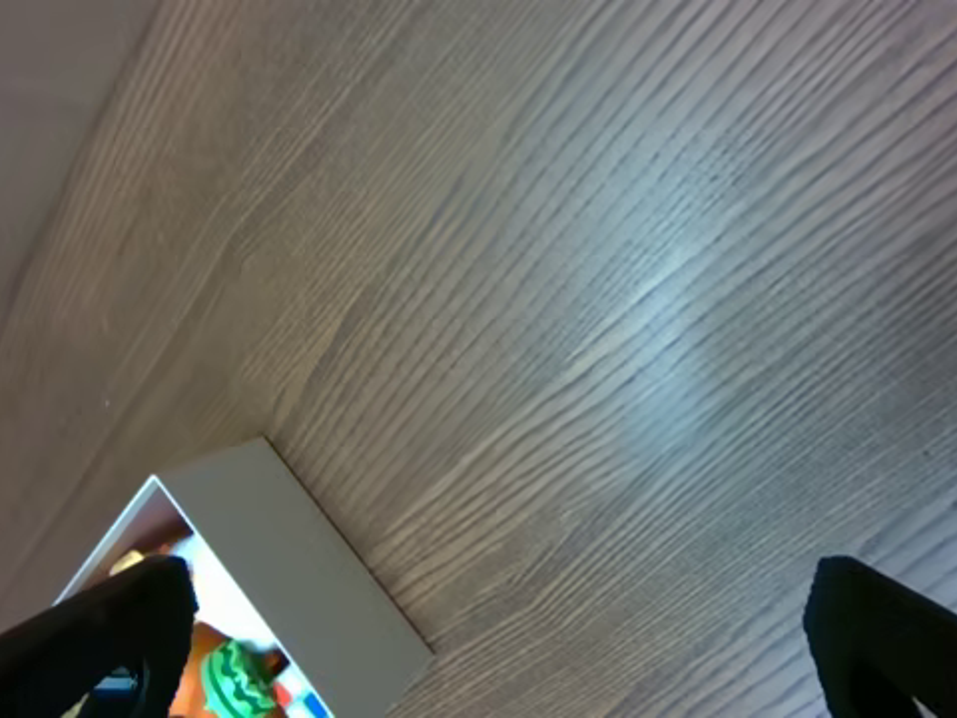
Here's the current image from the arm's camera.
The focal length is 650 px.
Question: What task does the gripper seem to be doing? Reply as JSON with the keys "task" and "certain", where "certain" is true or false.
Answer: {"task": "picking items from or placing items into a box", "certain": false}

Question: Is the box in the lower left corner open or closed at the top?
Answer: Open at the top

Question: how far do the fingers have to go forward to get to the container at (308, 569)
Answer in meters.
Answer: 0.238 m.

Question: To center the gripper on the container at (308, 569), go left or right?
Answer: Left.

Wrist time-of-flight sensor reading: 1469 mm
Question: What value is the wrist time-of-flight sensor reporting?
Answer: The wrist time-of-flight sensor is reporting 1469 mm.

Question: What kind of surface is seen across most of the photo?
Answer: It is a brown surface with a wood-grain pattern.

